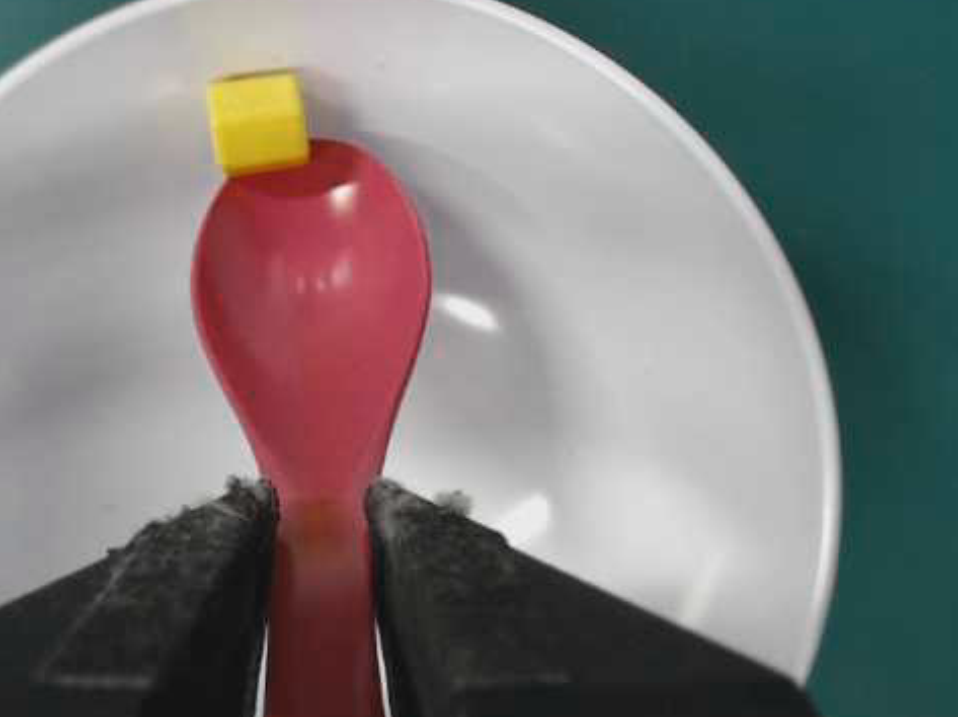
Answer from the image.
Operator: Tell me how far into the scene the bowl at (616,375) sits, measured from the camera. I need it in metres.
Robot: Close to 0.229 m.
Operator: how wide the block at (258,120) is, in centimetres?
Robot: It's about 1.6 cm across.
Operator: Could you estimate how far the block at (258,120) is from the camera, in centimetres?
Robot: 21.0 cm, roughly.
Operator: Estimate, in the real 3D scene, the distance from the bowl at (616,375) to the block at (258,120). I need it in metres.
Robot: roughly 0.075 m
